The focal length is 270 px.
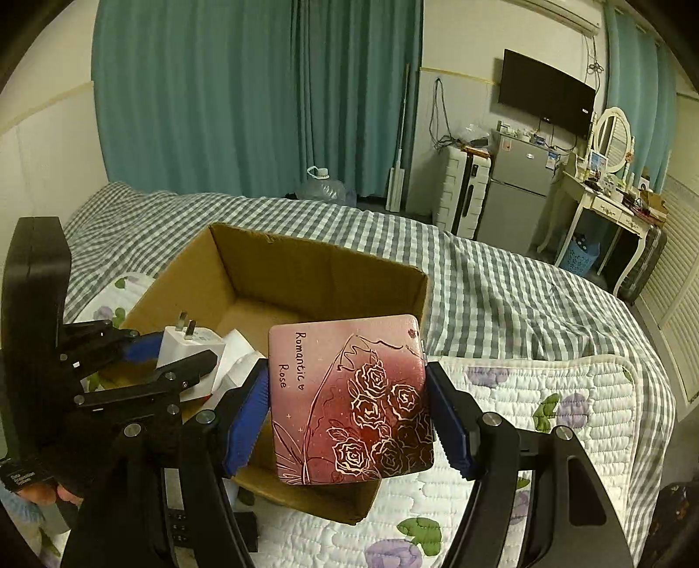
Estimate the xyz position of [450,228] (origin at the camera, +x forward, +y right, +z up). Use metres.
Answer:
(1.605, 0.641, 0.416)

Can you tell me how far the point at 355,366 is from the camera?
0.09 meters

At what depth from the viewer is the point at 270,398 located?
0.09 metres

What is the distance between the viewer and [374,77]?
146.9cm

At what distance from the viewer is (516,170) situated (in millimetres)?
1235

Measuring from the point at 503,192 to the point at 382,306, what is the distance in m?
1.54

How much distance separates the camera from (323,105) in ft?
5.61

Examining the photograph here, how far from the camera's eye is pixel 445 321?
299 millimetres

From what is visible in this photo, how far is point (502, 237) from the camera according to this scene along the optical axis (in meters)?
1.52

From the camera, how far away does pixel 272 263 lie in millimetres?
253

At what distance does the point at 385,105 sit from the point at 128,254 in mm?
1925

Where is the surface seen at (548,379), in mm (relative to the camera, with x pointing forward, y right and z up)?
(219, 212, -92)

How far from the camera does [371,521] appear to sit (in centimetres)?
16.2

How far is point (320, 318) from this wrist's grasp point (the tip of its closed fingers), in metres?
0.17

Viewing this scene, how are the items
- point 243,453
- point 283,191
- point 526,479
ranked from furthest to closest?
point 283,191, point 526,479, point 243,453

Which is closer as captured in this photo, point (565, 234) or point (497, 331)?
point (497, 331)

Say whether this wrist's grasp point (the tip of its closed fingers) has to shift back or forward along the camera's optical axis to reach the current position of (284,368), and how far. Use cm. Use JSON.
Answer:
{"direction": "back", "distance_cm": 3.8}

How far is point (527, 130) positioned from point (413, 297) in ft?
5.83

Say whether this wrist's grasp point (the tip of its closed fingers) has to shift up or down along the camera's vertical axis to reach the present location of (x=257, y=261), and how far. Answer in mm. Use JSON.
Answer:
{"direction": "up", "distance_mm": 68}

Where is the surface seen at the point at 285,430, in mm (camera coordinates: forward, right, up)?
(86, -23, -49)

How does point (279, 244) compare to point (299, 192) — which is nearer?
point (279, 244)

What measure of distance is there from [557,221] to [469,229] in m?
0.75

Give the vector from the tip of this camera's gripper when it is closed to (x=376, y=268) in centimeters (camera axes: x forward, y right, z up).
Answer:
(8.9, 2.1, 5.7)

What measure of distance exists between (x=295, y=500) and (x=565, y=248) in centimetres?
192.7

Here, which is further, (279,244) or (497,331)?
(497,331)

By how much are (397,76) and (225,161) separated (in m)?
1.32

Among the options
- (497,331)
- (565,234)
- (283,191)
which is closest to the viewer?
(497,331)
